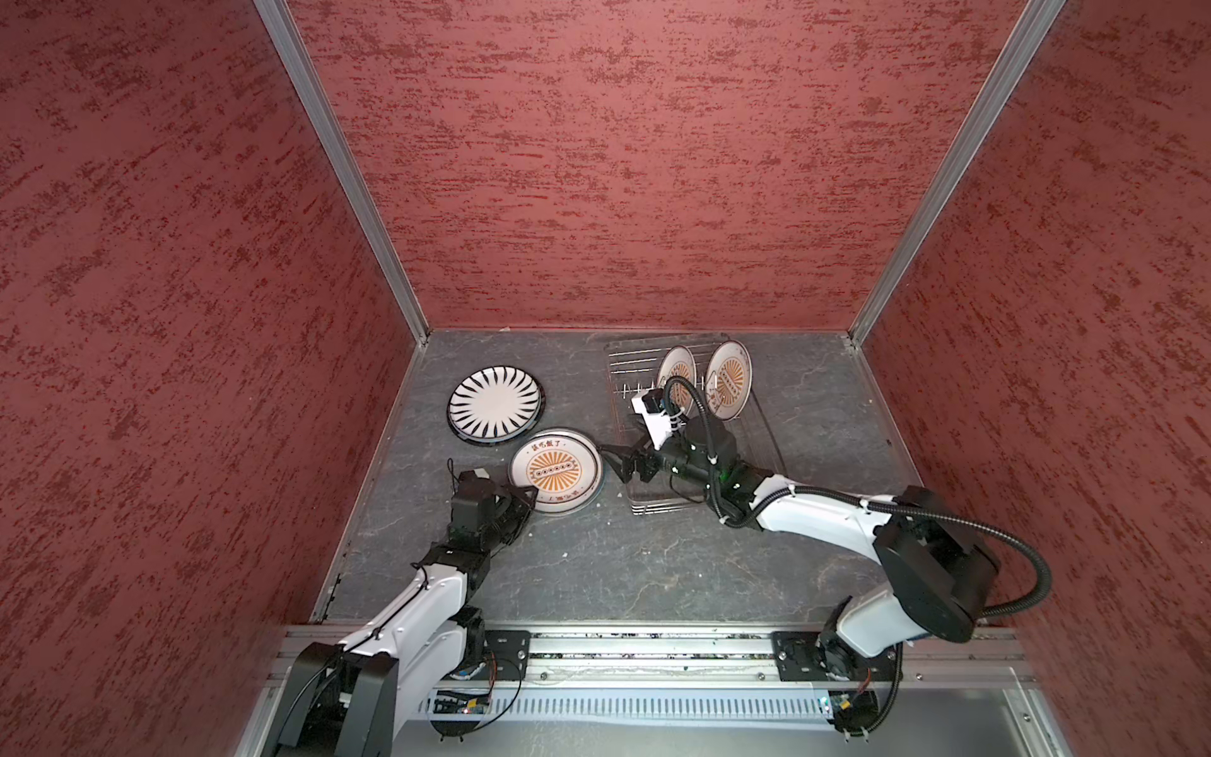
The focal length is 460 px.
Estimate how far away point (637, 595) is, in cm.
81.9
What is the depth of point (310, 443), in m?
0.832
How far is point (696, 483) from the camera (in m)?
0.703
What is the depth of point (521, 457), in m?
0.965
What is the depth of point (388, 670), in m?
0.422
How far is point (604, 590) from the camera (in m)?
0.824
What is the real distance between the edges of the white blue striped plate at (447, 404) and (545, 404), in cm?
22.7
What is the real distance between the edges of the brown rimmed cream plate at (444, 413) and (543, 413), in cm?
22.3
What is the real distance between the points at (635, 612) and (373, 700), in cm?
47.7
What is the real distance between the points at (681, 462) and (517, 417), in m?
0.462
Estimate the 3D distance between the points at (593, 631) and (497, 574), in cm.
20.2
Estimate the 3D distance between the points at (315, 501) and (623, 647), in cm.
61.4
